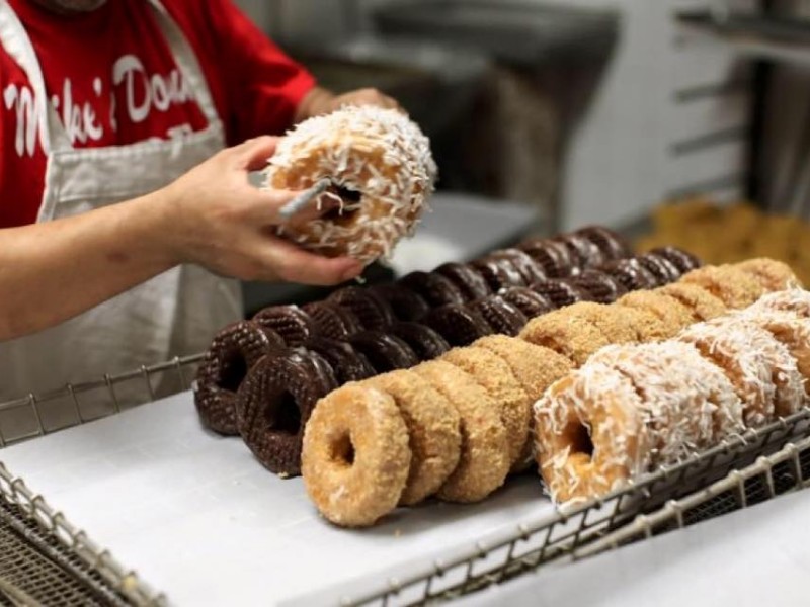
width (the metal tool in hand @ (304, 198)): 0.008 meters
grip width for the coconut covered donut @ (357, 179): 0.091 meters
the coconut covered donut @ (357, 179) depth: 1.077 meters
real length of the chocolate glazed donut @ (281, 406): 0.075 meters
